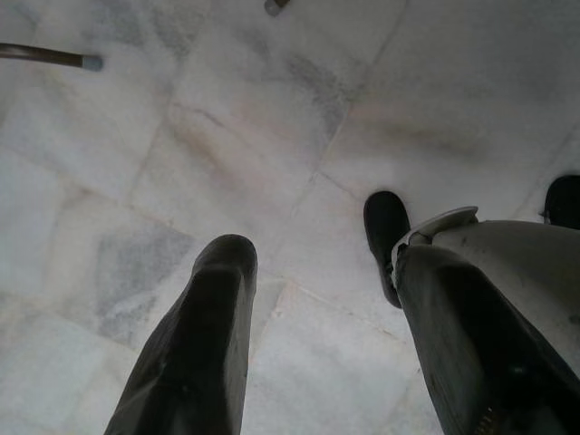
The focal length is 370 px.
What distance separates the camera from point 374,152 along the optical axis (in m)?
0.618

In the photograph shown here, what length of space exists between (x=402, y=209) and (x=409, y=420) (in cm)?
38.4

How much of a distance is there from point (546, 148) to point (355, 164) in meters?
0.303

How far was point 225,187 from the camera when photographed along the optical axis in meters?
0.655

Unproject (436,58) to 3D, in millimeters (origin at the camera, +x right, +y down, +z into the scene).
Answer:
(230, -254, 592)

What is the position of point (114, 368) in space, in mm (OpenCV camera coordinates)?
(-350, 298, 717)

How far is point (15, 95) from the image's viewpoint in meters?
0.678

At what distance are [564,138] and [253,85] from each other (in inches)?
20.12

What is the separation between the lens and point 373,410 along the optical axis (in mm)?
668

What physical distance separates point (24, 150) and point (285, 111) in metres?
0.498

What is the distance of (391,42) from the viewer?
0.598 metres

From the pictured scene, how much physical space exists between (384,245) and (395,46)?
1.061 feet

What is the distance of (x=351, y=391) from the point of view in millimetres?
668

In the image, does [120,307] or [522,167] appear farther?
[120,307]

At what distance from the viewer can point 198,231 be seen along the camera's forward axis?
0.669 m

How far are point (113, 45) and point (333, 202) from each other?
0.479 metres

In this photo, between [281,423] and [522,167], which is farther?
[281,423]

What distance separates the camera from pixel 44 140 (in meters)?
0.682

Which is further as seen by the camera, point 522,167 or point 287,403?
point 287,403

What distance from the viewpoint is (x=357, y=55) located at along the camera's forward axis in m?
0.606

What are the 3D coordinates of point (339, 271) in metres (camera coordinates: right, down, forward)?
(0.080, 0.097, 0.647)
